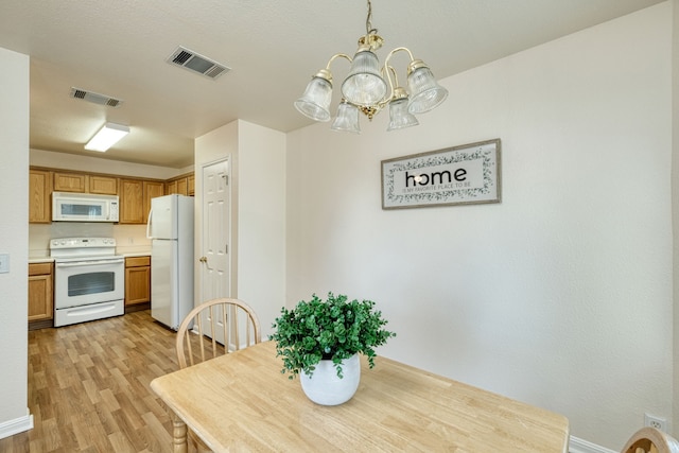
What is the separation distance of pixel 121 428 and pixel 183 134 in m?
2.89

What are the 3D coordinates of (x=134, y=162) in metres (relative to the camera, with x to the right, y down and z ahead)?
(-3.47, -1.08, 5.12)

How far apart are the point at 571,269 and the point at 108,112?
3.99 metres

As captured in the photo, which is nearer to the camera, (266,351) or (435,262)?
(266,351)

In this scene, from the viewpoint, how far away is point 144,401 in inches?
89.1

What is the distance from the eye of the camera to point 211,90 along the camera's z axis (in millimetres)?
2451

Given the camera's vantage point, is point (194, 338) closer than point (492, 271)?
No

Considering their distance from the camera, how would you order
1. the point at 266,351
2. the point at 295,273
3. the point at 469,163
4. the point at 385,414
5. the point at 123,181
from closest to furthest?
the point at 385,414
the point at 266,351
the point at 469,163
the point at 295,273
the point at 123,181

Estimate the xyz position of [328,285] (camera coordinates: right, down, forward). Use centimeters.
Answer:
(-11, 60, 307)

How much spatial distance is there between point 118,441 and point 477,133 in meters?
3.04

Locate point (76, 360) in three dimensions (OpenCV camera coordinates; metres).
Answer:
(-2.57, 1.31, 2.96)

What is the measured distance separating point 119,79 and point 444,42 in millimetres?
2300

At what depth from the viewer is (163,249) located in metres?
4.02

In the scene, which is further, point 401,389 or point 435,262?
point 435,262

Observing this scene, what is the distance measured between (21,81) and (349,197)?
7.90 ft

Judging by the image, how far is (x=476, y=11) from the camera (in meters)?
1.58

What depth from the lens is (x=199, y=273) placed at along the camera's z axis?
3654 millimetres

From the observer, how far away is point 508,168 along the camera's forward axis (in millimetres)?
1993

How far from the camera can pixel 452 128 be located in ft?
7.32

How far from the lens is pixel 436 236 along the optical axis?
2.31m

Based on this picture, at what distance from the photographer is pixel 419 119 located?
93.7 inches

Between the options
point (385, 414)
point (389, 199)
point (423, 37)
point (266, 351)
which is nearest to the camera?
point (385, 414)

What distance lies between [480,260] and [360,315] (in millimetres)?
1398
